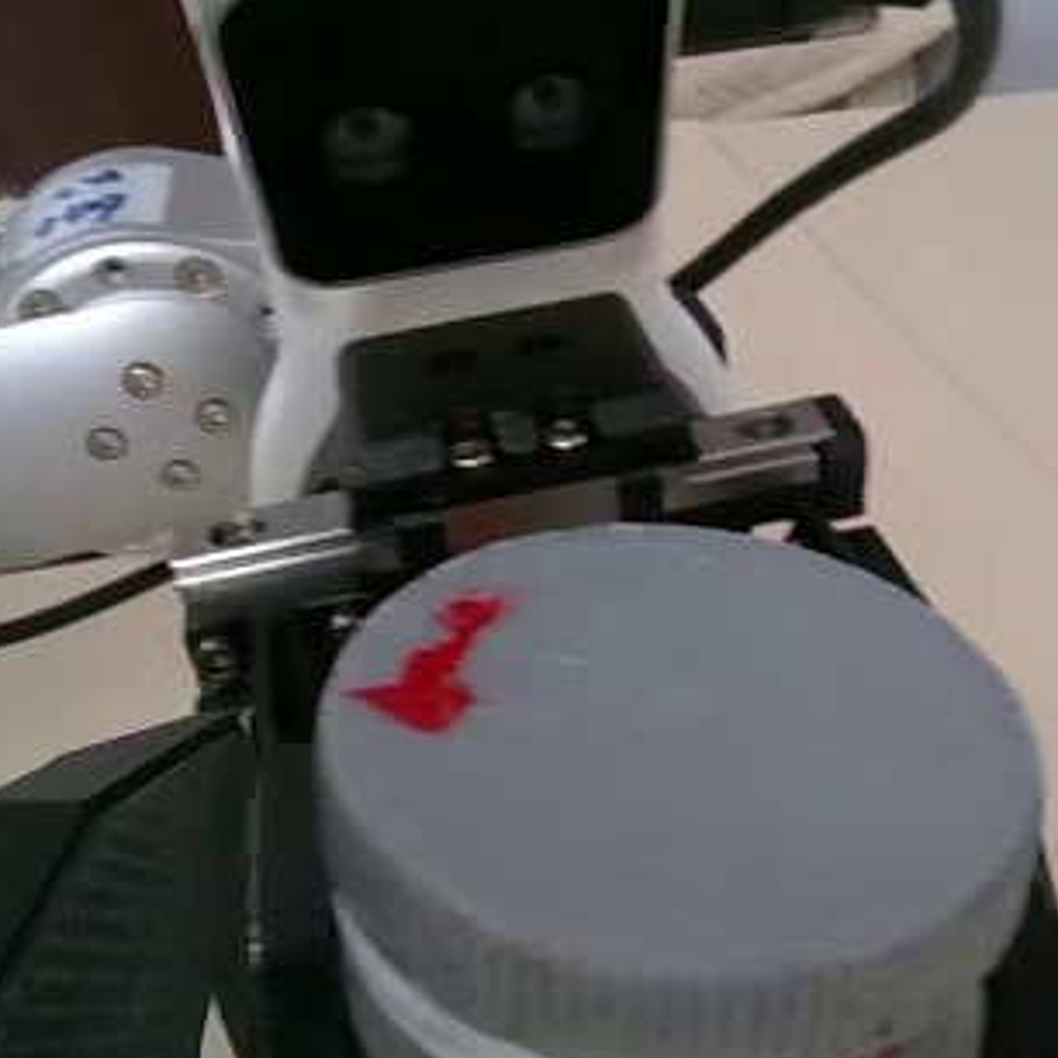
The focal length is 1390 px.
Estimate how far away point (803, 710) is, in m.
0.095
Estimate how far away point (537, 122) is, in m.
0.138
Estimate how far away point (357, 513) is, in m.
0.148
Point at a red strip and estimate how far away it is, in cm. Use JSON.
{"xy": [430, 693], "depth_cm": 9.6}
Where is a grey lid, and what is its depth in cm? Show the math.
Location: (724, 824)
Endpoints: (323, 803), (1038, 803)
Span in pixels = 1038 - 323 = 715 px
Actual span ≈ 4.6 cm
Distance = focal length * actual span / span in pixels = 1390 * 4.6 / 715 = 8.9 cm
